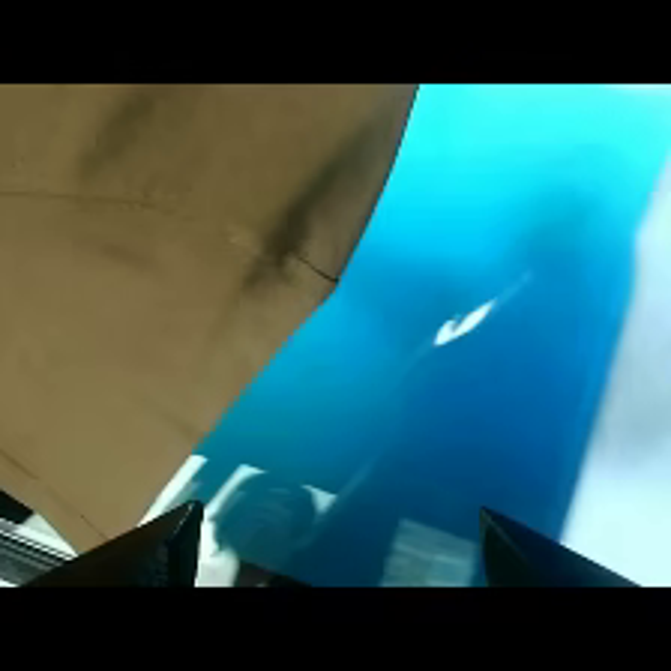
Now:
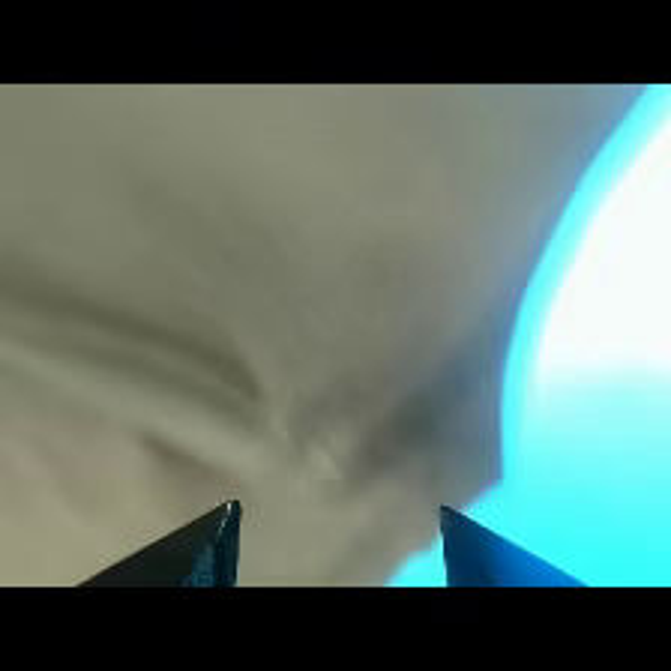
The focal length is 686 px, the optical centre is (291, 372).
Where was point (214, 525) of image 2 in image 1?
on the gripper
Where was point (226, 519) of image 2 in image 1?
on the gripper
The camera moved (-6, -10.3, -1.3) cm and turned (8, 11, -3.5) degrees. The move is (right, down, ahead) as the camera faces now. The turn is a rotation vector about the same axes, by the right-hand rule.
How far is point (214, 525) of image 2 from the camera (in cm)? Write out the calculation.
Same point in image 1: it moves with the camera, so can't triangulate
Depth ≈ 17.4 cm
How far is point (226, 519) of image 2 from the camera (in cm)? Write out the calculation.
Same point in image 1: it moves with the camera, so can't triangulate
Depth ≈ 18.0 cm
